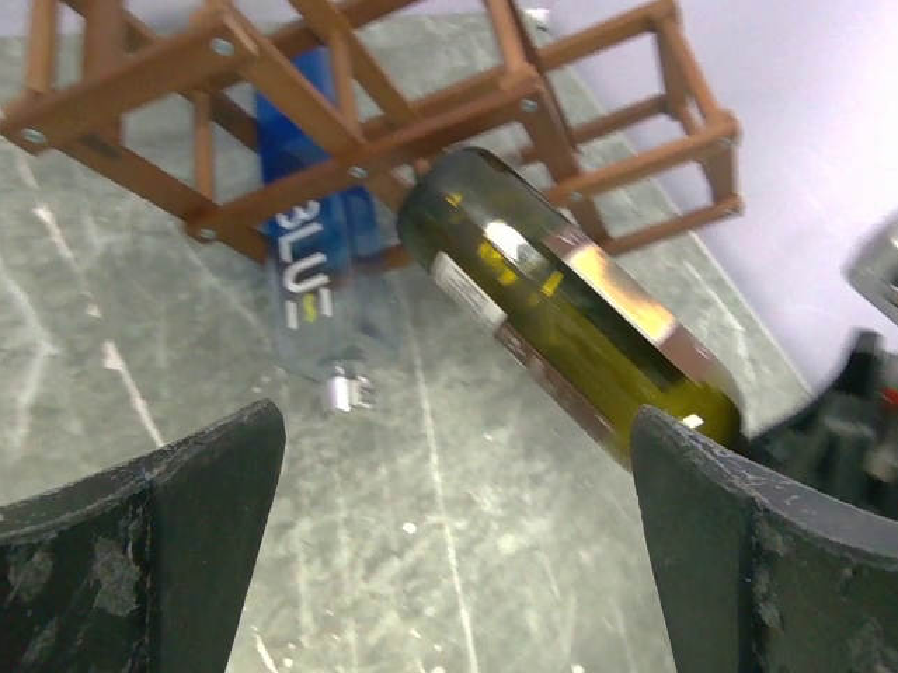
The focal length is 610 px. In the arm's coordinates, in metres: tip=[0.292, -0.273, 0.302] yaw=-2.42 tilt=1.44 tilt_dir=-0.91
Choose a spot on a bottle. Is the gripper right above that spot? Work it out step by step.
Bottle: pixel (606, 351)
Where the gripper would land: (274, 584)
Gap right in the image ~ 0.108 m
Gap up in the image ~ 0.085 m
Image right, in the arm's axes = (cos(yaw), sin(yaw)) = (cos(-2.42), sin(-2.42)) = (-0.751, -0.661)
Image up, in the arm's axes = (-sin(yaw), cos(yaw)) = (0.661, -0.751)
Move = gap right * image right + gap up * image up = 0.108 * (-0.751, -0.661) + 0.085 * (0.661, -0.751) = (-0.025, -0.135) m
Goal = tip + move = (0.292, -0.273) + (-0.025, -0.135) = (0.267, -0.408) m
Distance to move = sqrt((-0.025)**2 + (-0.135)**2) = 0.137 m
Lined up (within 0.02 m)? 0.137 >= 0.02, so no
